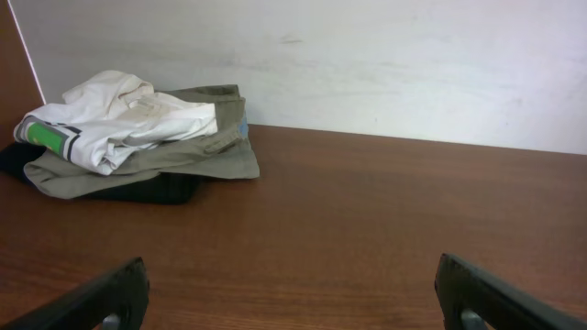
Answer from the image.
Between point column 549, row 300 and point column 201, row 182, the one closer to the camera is point column 549, row 300.
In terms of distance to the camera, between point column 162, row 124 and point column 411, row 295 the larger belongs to point column 162, row 124.
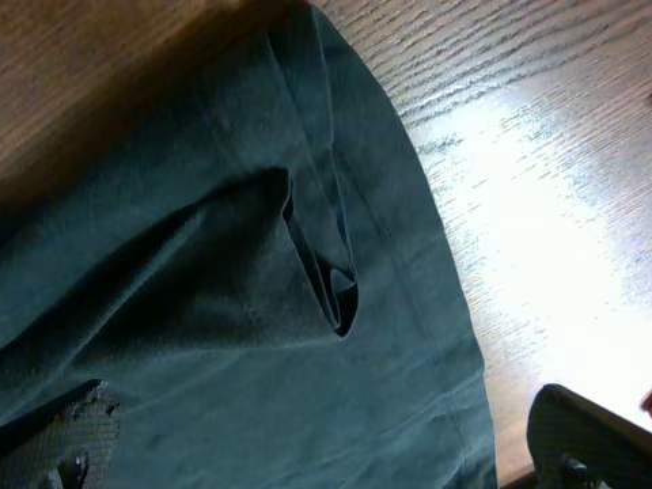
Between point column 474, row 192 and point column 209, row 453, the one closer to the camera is point column 474, row 192.
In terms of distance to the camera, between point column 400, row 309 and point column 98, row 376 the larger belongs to point column 400, row 309.
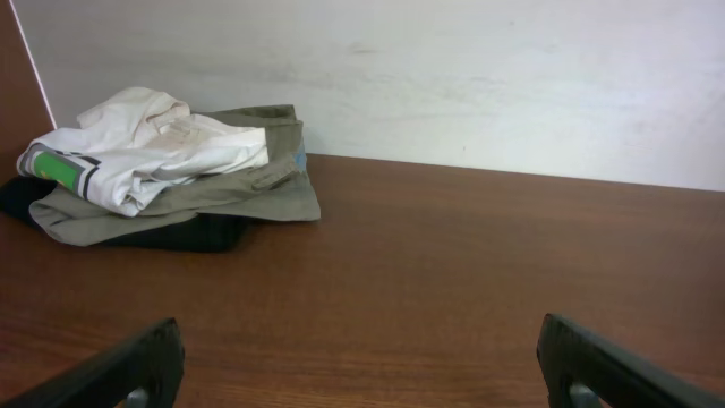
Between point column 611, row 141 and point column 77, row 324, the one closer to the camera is point column 77, row 324.
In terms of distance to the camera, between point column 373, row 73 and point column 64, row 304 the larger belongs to point column 373, row 73.
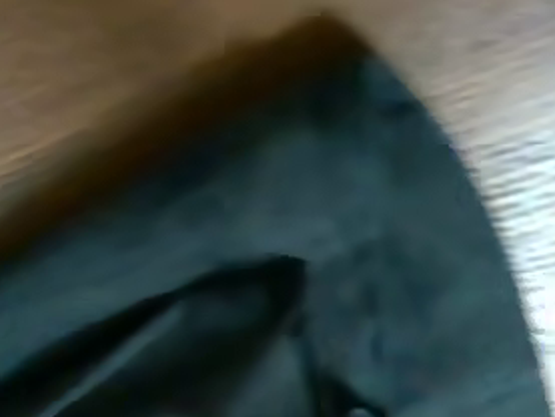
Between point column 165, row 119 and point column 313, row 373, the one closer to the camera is point column 165, row 119.
